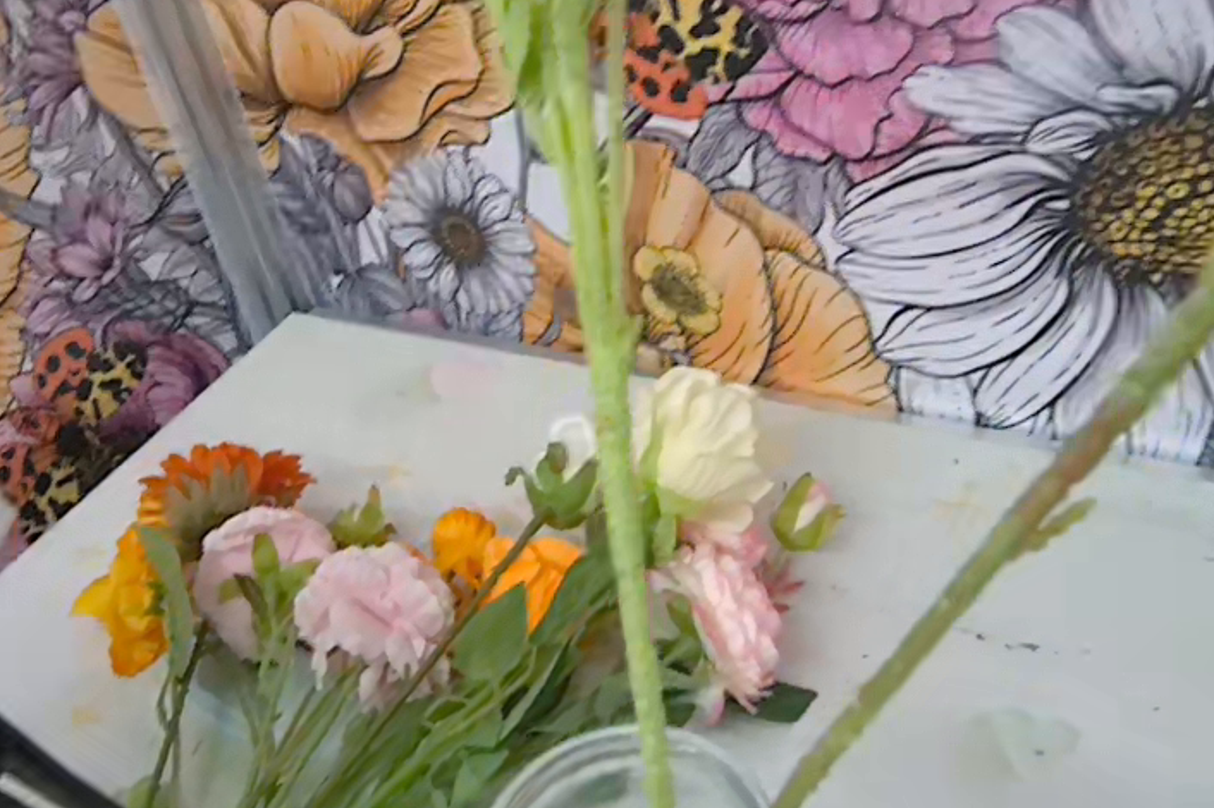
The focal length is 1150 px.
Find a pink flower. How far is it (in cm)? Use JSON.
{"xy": [379, 602], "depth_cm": 53.0}
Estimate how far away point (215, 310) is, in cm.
89.7
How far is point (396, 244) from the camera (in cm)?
84.2
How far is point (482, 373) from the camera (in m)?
0.773
